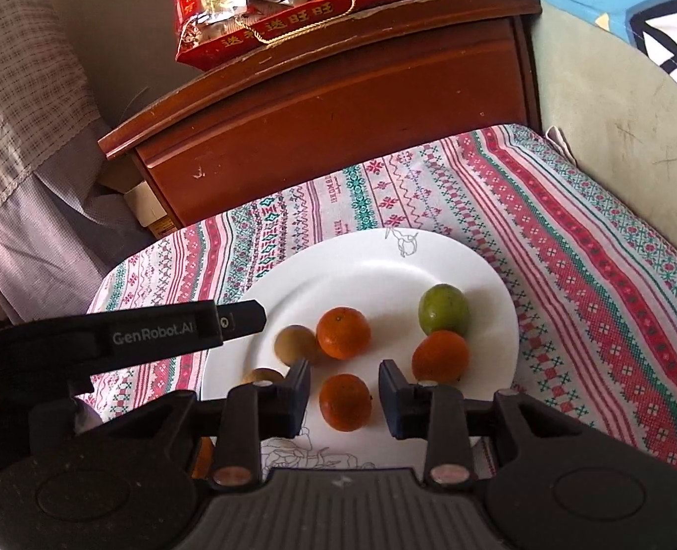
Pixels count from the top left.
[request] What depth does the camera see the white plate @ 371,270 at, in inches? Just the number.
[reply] 10.6
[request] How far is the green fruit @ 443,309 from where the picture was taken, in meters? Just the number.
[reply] 0.191
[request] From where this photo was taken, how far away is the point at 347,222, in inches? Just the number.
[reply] 13.1
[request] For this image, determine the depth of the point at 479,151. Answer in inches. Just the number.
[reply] 13.6
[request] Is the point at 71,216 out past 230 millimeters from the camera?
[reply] Yes
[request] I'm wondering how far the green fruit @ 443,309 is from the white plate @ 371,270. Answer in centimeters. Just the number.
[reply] 8.8
